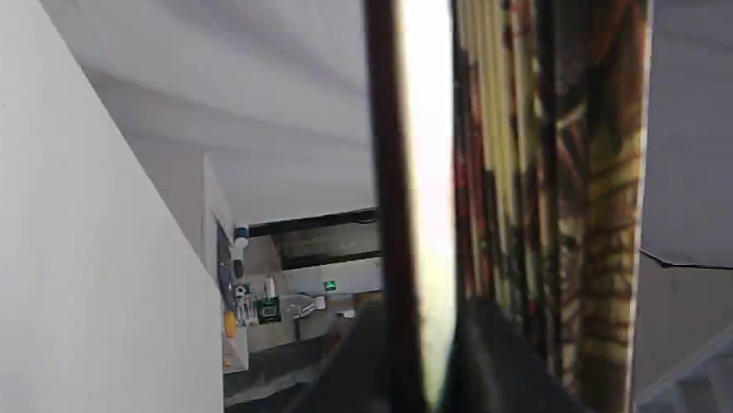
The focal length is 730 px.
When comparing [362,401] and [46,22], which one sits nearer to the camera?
[362,401]

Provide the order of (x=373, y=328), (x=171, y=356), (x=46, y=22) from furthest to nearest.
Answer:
(x=171, y=356), (x=46, y=22), (x=373, y=328)

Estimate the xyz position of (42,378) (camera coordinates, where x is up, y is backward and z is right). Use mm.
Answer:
(-77, -347, -145)

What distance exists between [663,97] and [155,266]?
2.295m

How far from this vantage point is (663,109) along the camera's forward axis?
249.6 centimetres

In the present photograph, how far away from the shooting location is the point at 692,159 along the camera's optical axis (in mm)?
2487

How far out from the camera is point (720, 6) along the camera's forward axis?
246.9 centimetres

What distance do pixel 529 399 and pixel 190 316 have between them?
0.634 meters

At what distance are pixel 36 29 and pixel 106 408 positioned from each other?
20.8 centimetres

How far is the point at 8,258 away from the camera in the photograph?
323 millimetres

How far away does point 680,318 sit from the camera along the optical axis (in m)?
4.956

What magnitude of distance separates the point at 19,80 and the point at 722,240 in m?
2.553

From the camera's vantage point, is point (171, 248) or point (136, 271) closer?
point (136, 271)

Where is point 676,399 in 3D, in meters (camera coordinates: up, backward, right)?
(-1.362, -5.094, 2.186)

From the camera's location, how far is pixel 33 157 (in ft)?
1.177

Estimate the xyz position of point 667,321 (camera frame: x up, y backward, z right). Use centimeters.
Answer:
(-81.0, -505.7, 211.1)

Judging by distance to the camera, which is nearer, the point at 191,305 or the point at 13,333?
the point at 13,333

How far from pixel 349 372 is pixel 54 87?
0.353 meters

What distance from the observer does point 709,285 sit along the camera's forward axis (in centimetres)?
478.4

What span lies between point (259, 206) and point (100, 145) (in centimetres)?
193.3

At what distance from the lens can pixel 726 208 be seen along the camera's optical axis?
8.134ft

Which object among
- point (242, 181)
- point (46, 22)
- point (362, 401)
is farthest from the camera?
point (242, 181)

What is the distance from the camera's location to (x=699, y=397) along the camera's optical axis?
490.2 centimetres
